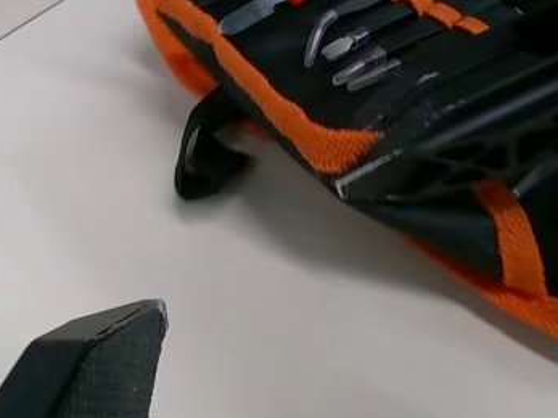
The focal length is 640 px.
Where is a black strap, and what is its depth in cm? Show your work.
Pixel: (206, 164)
Edges: (182, 139), (237, 151)
Size in the image = √((237 − 182)² + (151 − 139)²) = 56 px
True size ≈ 2.0 cm
Distance from the camera = focal length × true size ÷ size in the image = 640 × 2.0 ÷ 56 = 22.9 cm
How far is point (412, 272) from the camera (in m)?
0.187
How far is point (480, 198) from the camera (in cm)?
16.2
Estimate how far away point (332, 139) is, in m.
0.160
